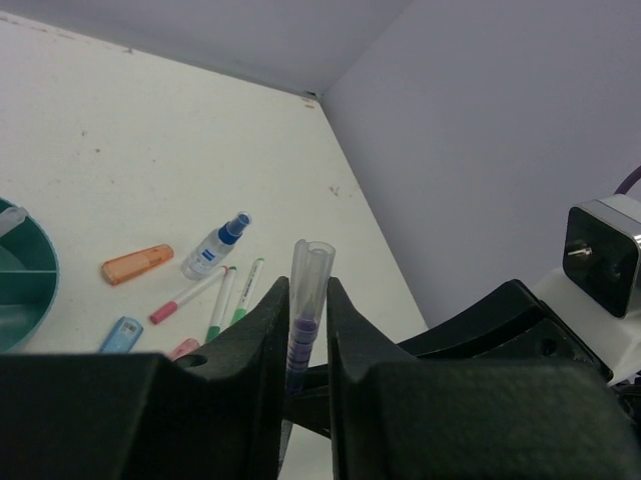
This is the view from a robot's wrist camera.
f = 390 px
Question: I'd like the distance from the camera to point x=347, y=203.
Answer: roughly 81.0 centimetres

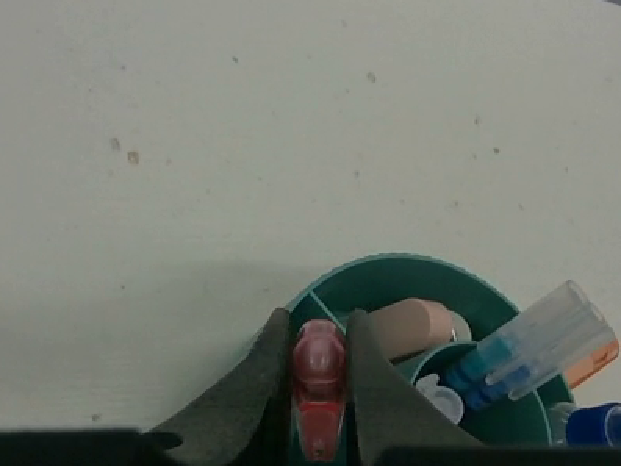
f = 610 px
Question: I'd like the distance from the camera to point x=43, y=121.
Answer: roughly 31.4 centimetres

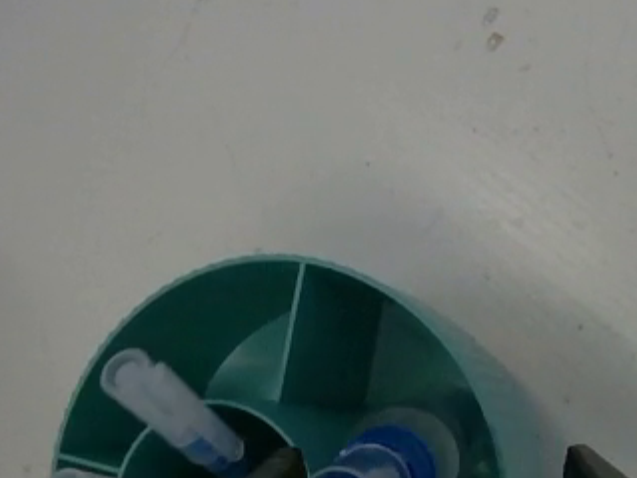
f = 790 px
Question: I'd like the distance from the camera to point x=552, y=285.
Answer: roughly 29.1 centimetres

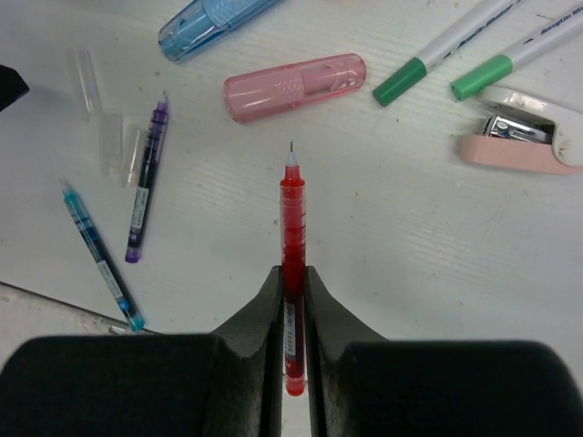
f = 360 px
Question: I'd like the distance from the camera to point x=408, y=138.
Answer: roughly 22.0 centimetres

